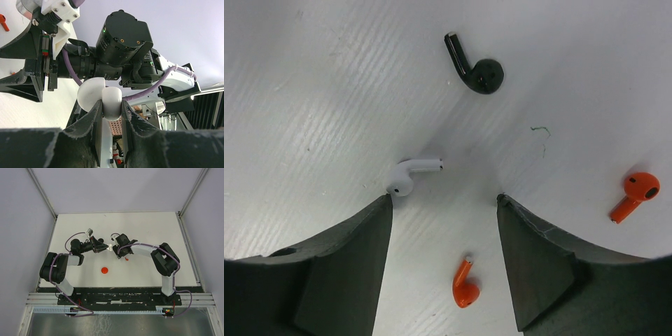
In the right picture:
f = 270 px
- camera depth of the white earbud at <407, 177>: 14.7 centimetres
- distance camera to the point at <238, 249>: 16.3 centimetres
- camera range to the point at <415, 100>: 13.3 centimetres
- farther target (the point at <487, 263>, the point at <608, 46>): the point at <487, 263>
